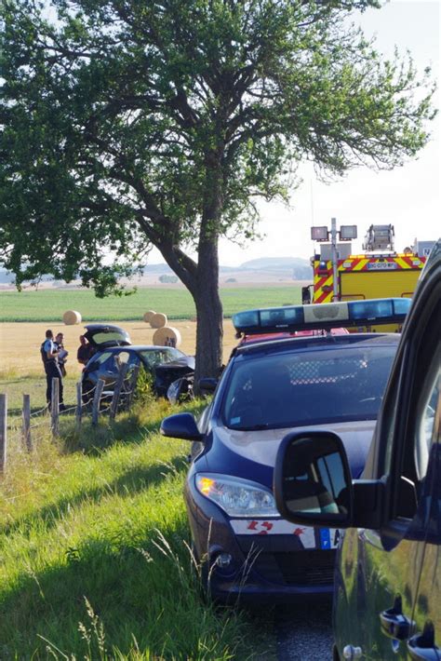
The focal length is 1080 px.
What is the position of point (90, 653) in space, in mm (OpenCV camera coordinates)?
(-586, 1455, 4867)

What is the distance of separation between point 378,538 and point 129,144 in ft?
61.4

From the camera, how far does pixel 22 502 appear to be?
406 inches

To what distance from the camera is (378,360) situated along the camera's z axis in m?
6.96

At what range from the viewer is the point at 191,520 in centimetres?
596

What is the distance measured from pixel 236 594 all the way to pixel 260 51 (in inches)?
659

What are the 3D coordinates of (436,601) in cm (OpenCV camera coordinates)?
(35, 44, 173)

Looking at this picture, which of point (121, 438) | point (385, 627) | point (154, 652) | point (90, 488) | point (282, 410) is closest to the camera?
point (385, 627)

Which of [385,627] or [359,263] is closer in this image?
[385,627]

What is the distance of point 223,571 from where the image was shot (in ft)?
18.1

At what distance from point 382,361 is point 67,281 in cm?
1492

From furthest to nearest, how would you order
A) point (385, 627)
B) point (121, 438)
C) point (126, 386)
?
point (126, 386) > point (121, 438) > point (385, 627)

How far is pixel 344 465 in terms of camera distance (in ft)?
7.32

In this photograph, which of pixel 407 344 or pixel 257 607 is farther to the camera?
pixel 257 607

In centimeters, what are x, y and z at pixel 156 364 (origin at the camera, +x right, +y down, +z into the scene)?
(-130, 69, 2200)

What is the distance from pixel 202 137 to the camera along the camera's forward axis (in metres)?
20.6

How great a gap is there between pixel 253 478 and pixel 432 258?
3.61 meters

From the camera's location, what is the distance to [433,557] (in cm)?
177

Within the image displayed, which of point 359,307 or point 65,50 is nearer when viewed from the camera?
point 359,307

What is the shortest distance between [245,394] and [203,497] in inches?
48.6

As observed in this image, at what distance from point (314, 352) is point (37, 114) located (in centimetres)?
1460

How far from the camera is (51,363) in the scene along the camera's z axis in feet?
81.9

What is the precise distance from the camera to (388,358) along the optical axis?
6.98 metres
